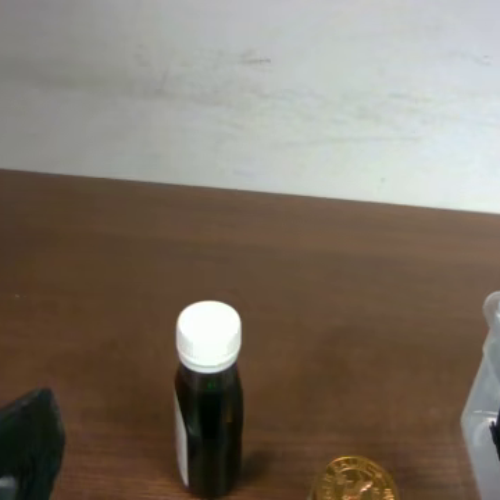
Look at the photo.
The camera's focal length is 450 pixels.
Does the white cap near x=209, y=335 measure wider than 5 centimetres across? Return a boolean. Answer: False
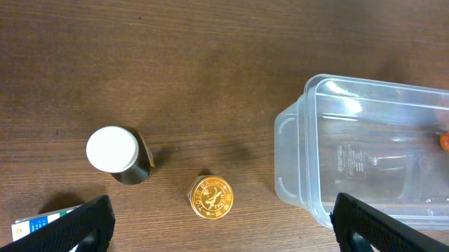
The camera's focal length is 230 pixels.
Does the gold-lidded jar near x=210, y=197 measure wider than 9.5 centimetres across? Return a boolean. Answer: False
